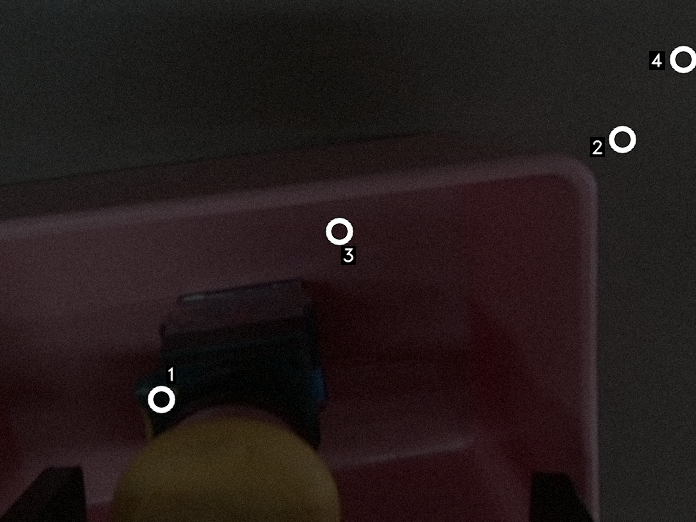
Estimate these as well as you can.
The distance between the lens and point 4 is 0.194 metres.
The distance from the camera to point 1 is 0.159 metres.
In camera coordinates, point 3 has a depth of 0.198 metres.
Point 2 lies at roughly 0.199 metres from the camera.
